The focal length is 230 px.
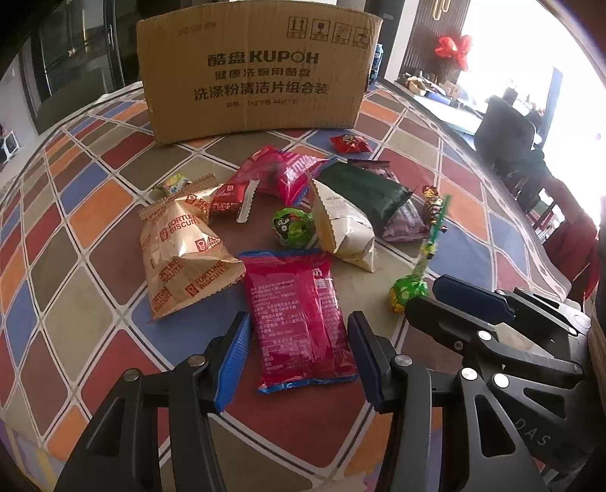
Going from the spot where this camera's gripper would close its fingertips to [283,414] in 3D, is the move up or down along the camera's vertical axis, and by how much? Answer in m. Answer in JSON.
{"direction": "down", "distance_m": 0.044}

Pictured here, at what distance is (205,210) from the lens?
13.1 centimetres

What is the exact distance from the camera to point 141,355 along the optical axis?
0.105 meters

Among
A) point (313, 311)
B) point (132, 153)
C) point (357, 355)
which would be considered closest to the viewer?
point (357, 355)

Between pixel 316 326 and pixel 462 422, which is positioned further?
pixel 316 326

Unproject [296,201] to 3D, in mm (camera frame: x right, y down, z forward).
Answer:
(-3, -37, 150)

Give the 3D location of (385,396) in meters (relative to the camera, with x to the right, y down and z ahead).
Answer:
(0.028, 0.045, 0.062)

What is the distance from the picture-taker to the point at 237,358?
0.089 metres

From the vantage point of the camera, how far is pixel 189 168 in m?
0.189

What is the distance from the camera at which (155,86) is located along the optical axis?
0.457 feet

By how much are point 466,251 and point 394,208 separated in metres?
0.086

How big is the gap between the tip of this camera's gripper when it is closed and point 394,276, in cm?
7.1

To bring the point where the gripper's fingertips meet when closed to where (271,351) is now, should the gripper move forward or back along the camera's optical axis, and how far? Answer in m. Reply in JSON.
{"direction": "back", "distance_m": 0.025}

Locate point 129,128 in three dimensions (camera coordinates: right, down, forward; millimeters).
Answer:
(-256, -194, 238)

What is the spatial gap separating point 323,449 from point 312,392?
3.3 centimetres

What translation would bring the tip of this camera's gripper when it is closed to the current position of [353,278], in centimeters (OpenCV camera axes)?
(3.4, -2.1, 1.5)

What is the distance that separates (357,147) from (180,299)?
208 millimetres

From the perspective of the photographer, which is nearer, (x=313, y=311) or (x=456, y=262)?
(x=313, y=311)

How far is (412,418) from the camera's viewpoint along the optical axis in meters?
0.048

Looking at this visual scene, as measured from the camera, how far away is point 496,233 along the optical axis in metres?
0.190

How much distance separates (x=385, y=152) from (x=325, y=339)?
0.723 feet

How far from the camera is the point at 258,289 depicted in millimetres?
122

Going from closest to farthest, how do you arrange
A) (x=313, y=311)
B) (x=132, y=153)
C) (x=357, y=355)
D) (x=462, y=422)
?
(x=462, y=422) < (x=357, y=355) < (x=313, y=311) < (x=132, y=153)

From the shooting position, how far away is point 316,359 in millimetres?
105

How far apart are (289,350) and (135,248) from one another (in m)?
0.132

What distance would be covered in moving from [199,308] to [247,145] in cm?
16.7
